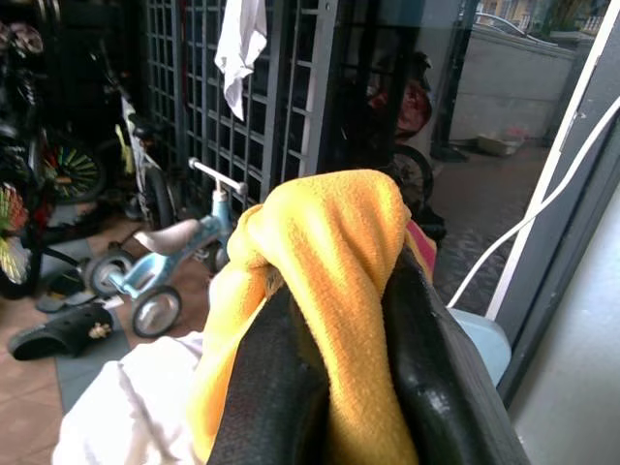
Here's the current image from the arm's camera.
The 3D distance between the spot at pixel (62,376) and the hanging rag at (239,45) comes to 1.038 m.
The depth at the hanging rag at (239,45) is 1.117 m.
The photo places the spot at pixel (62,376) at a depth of 1.058 m.
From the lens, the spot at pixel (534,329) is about 0.730 m away.
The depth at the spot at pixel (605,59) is 0.563 m.
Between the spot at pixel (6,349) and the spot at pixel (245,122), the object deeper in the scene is the spot at pixel (245,122).
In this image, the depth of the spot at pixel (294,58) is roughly 1.100 m.
